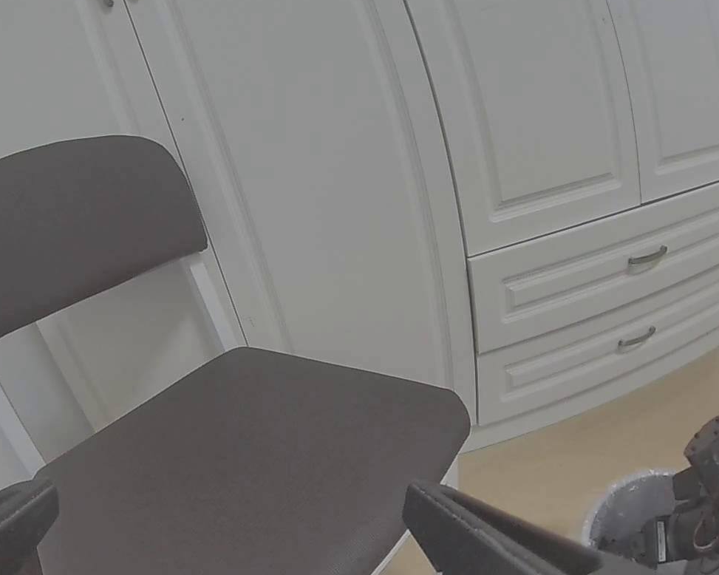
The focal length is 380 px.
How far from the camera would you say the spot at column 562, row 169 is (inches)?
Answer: Approximately 25.8 inches.
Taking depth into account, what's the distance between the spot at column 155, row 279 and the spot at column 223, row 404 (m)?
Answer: It's about 0.285 meters.
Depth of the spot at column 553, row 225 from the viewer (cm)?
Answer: Close to 68.2 centimeters.
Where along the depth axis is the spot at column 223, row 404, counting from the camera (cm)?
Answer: It's roughly 41.4 centimeters from the lens.
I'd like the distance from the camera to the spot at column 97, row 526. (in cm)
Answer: I'd say 24.6 centimeters.
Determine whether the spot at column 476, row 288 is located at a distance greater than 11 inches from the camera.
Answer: yes
